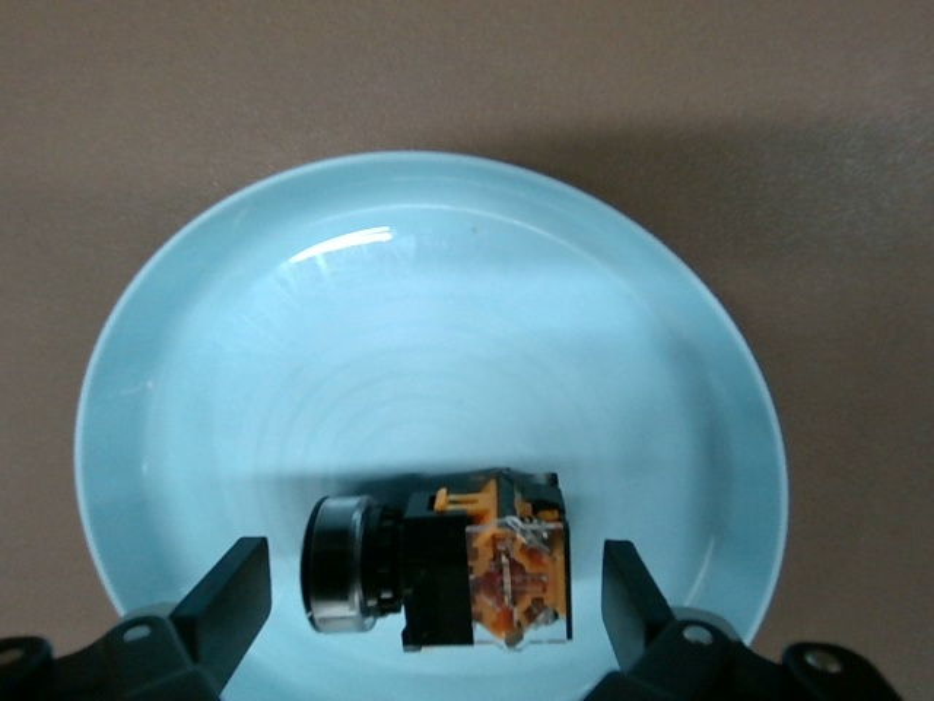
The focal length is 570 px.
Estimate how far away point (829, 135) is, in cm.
13.2
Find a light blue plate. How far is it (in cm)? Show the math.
Pixel: (381, 314)
Opposite edges: (78, 427), (777, 427)
Span in pixels = 777 - 78 = 699 px
Real span ≈ 17.5 cm
Distance from the camera = focal length × real span / span in pixels = 570 × 17.5 / 699 = 14.3 cm
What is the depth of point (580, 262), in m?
0.134
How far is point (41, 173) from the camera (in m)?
0.150
